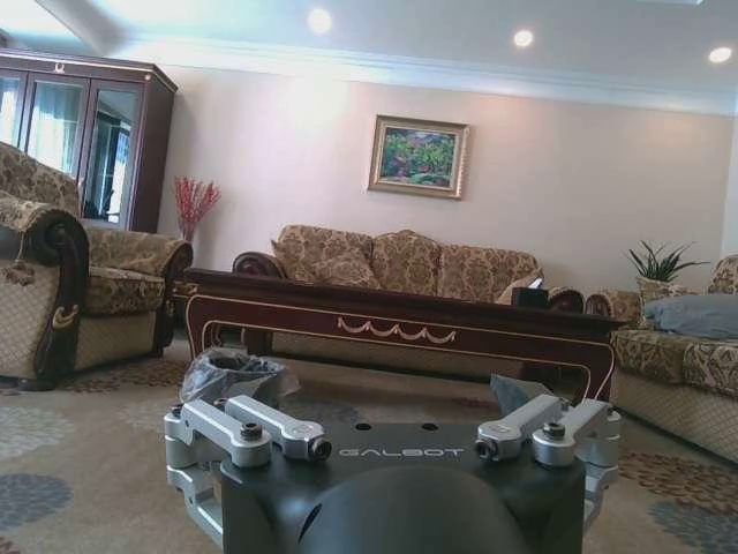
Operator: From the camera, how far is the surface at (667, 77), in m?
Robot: About 3.681 m
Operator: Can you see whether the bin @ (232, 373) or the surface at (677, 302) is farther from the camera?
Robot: The surface at (677, 302)
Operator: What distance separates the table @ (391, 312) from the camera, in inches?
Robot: About 68.8 in
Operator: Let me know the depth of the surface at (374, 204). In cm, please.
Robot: About 386.4 cm
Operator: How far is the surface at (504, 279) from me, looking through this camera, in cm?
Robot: About 342.3 cm
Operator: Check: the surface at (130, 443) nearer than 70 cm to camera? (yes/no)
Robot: No
